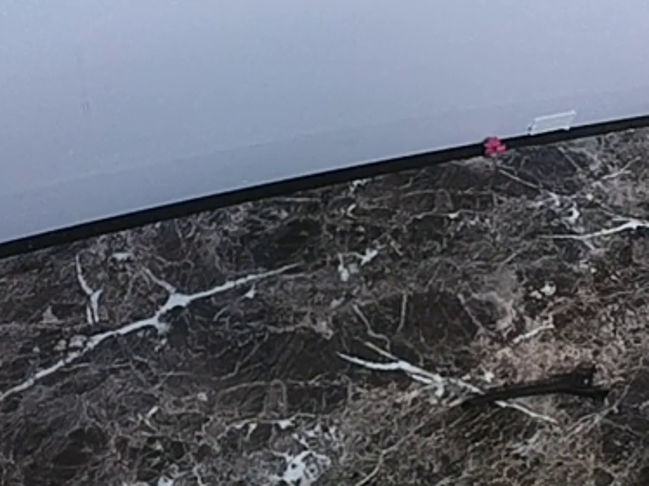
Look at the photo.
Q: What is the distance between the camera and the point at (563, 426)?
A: About 407 mm
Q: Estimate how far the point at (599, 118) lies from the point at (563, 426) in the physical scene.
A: About 440 mm
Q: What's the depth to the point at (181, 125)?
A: About 481 mm
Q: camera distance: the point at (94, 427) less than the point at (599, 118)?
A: Yes
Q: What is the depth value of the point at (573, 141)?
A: About 632 mm
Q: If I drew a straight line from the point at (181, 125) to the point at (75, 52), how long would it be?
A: About 114 mm
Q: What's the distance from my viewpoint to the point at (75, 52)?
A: About 395 mm
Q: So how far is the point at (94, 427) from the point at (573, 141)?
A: About 565 mm
